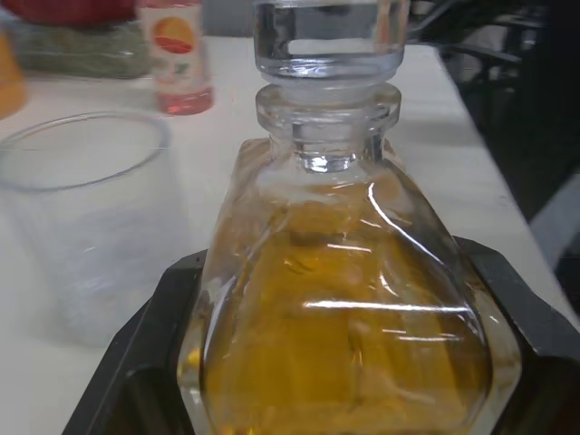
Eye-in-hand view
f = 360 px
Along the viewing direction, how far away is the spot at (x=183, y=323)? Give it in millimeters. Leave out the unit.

62

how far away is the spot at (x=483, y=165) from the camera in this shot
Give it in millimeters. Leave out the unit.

320

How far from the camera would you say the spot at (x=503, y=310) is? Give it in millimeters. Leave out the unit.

61

